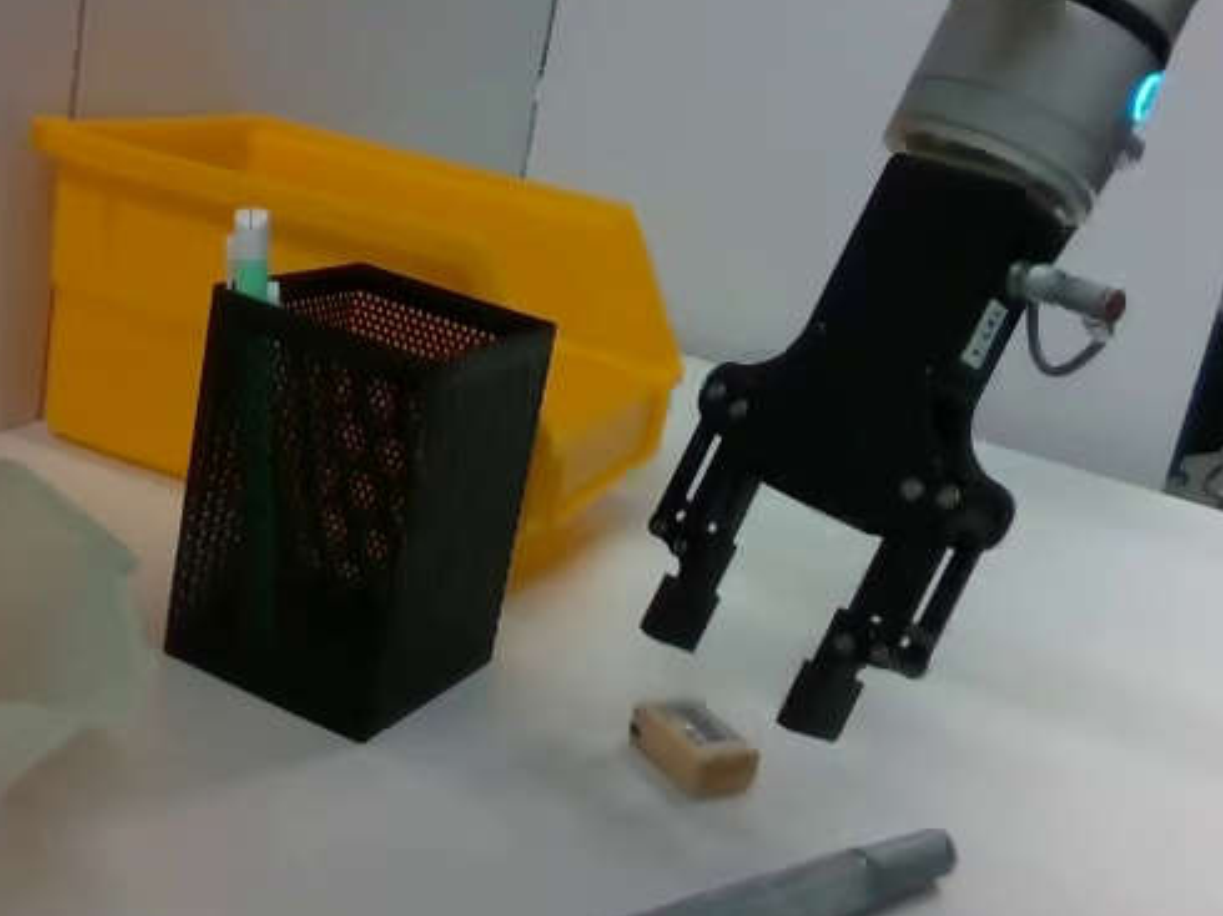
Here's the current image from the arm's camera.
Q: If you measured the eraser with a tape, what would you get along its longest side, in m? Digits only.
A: 0.035
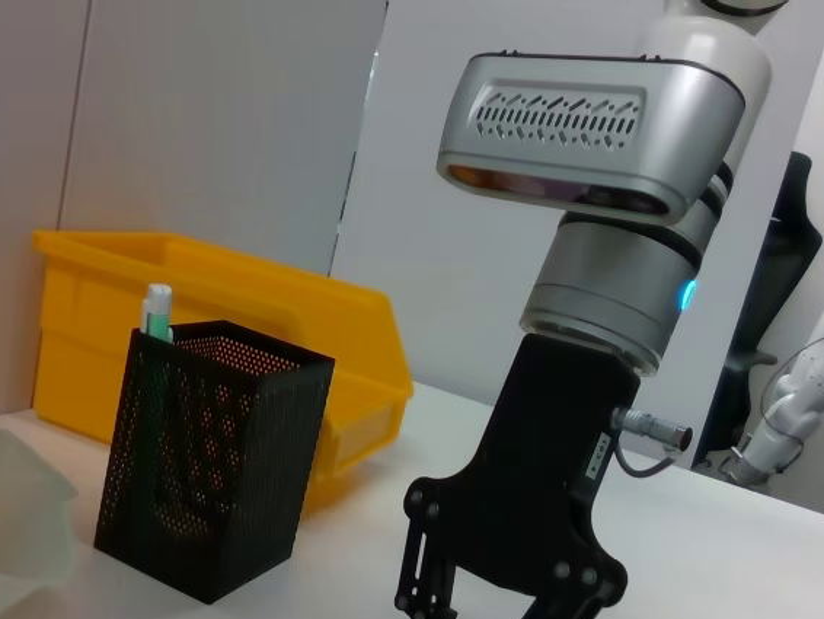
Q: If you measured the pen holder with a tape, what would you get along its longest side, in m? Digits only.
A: 0.137
